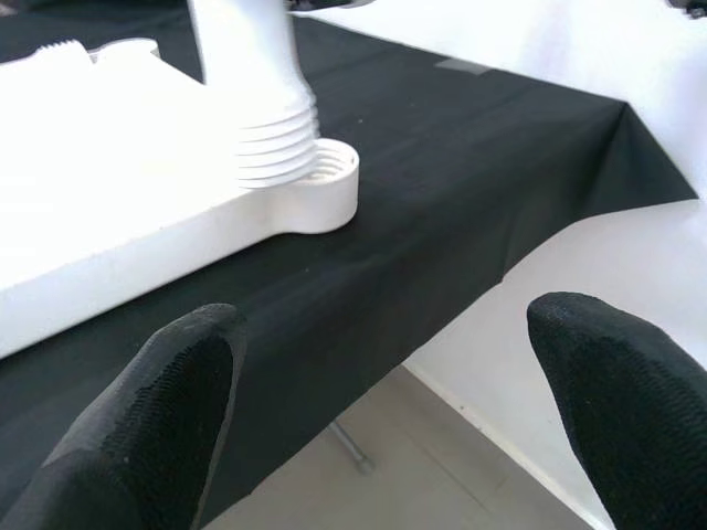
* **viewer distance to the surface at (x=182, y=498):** 0.069 metres
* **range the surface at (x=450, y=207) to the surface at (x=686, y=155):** 0.276 metres
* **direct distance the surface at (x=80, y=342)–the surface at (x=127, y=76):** 0.269 metres
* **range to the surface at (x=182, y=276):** 0.274 metres
